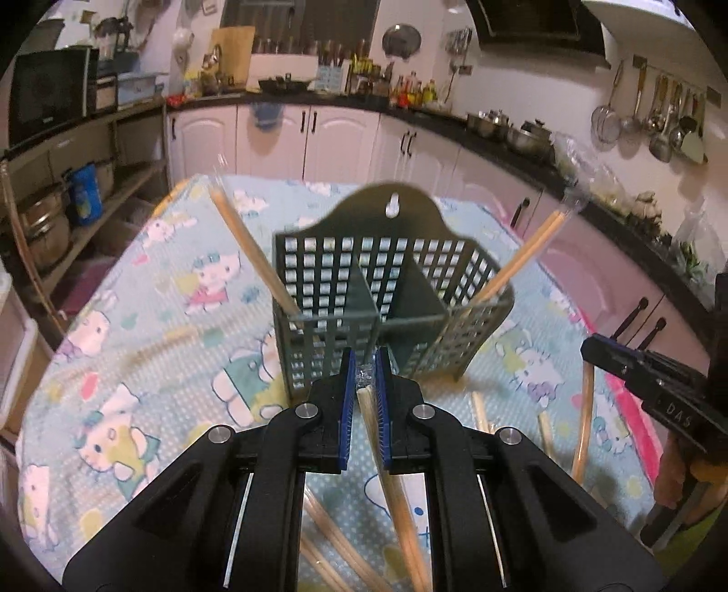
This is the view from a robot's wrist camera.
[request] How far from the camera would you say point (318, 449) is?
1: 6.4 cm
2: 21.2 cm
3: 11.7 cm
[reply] 1
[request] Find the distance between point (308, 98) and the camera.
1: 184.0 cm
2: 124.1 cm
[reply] 2
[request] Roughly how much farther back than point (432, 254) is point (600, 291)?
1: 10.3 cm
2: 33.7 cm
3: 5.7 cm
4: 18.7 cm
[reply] 4
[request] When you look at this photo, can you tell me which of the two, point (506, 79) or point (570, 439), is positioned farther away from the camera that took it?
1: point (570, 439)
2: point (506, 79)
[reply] 2
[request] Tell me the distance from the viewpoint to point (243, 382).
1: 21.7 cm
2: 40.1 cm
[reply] 1
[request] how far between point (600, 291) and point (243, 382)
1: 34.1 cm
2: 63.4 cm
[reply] 2
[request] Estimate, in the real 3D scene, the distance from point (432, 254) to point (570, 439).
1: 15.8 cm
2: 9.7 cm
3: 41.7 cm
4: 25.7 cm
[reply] 4
